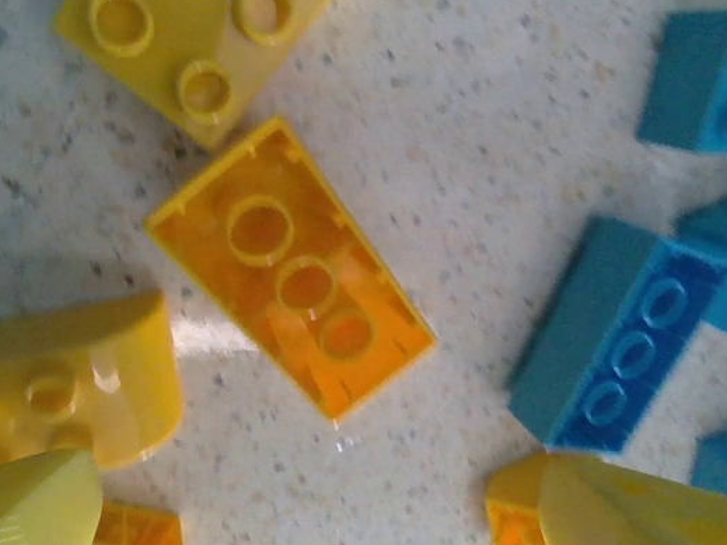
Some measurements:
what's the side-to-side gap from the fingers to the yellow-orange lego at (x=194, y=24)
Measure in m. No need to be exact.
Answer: Left by 0.02 metres
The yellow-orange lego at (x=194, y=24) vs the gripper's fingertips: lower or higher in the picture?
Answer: Higher
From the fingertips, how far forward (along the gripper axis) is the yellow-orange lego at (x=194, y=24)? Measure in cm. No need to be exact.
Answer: ~3 centimetres
